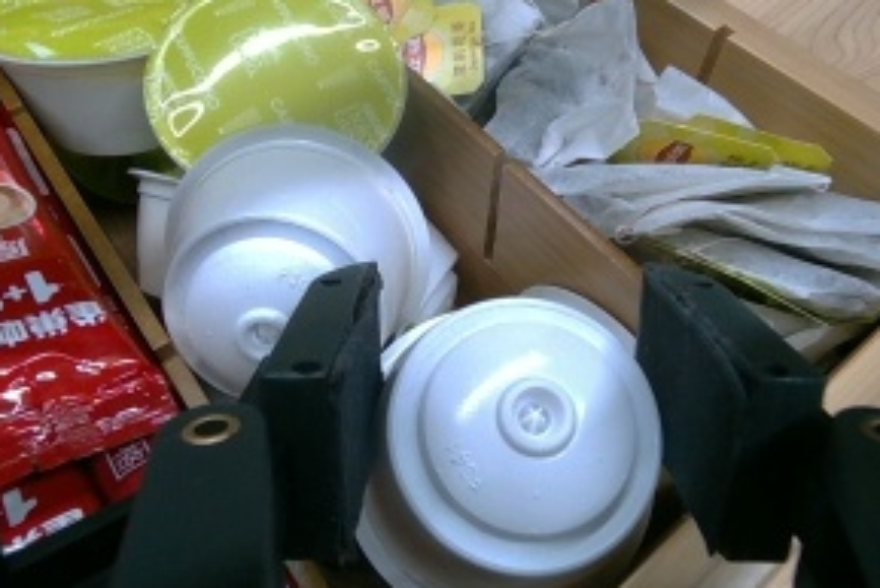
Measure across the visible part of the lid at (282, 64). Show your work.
Physical size ≈ 5.1 cm
Edge pixels: (149, 75), (397, 55)
Size in pixels = √((397 - 149)² + (75 - 55)²) = 249 px
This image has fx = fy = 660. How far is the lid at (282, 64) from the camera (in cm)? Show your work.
Depth = focal length · physical size / size in pixels = 660 · 5.1 / 249 = 13.5 cm
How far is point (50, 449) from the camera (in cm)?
8.7
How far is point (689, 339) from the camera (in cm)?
7.5
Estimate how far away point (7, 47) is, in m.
0.135
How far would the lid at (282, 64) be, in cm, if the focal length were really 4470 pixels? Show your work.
Depth = focal length · physical size / size in pixels = 4470 · 5.1 / 249 = 91.6 cm
